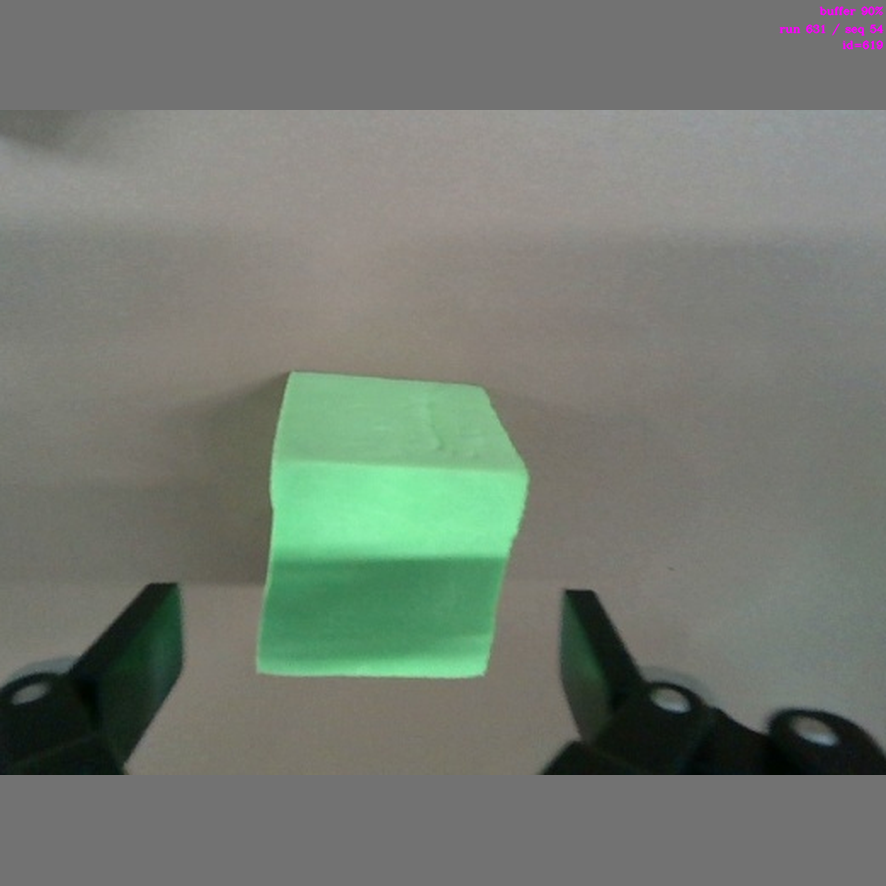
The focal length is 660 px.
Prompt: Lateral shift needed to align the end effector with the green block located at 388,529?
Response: 0.2 in right

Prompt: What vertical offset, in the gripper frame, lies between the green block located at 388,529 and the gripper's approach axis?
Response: 1.3 in up

